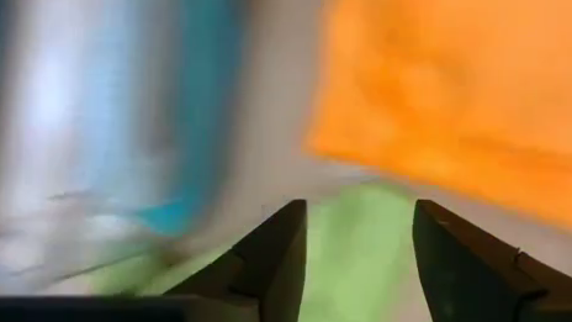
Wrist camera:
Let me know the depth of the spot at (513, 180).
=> 16.0 centimetres.
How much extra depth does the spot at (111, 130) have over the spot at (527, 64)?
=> 4.4 centimetres.
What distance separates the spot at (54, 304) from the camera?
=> 3.8 centimetres.
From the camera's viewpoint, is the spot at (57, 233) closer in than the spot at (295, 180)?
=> No.
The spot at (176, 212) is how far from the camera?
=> 24.7 centimetres.
